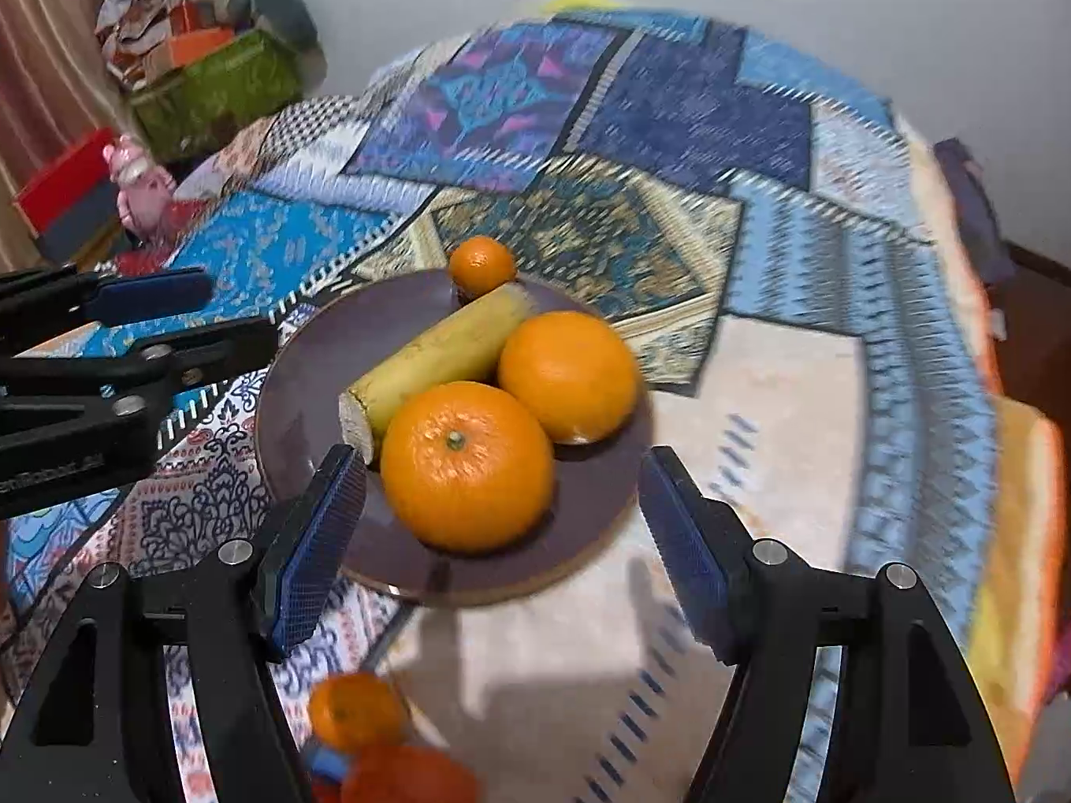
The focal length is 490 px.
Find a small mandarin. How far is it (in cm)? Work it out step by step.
Position in the image: (481, 264)
Edges: (452, 278), (508, 251)
Size in pixels = √((508 − 452)² + (278 − 251)²) = 62 px
Real size ≈ 3.4 cm
Distance from the camera = focal length × real size / size in pixels = 490 × 3.4 / 62 = 26.9 cm
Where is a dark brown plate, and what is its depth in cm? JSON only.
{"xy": [308, 381], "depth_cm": 24.1}
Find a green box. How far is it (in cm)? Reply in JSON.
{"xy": [213, 89], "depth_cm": 111.6}
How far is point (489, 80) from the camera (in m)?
0.457
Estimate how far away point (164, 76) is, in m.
1.027
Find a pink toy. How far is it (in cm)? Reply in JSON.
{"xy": [139, 183], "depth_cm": 73.3}
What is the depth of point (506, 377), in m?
0.218
